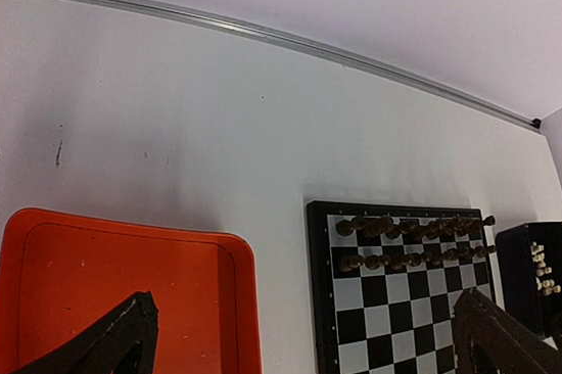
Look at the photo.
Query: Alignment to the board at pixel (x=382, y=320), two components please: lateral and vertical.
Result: right: 8 cm; down: 21 cm
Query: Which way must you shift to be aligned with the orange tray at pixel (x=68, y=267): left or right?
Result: left
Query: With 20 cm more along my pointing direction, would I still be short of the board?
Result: no
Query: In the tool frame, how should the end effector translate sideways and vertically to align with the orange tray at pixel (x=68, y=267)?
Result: left: 19 cm; down: 10 cm
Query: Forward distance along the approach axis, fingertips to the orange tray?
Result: ~9 cm
